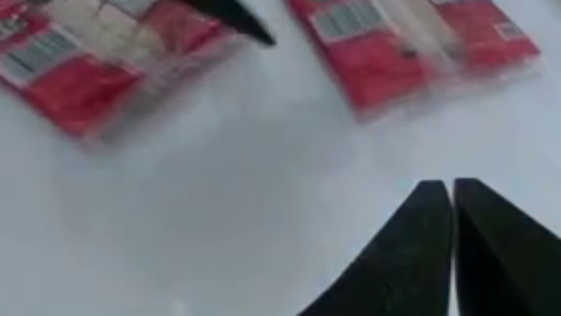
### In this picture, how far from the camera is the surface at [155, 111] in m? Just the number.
0.327

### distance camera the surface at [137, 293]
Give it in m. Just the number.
0.262

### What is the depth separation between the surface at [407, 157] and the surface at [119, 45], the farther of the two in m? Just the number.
0.058

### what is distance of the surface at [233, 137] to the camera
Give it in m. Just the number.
0.311

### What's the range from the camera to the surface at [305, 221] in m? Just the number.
0.277

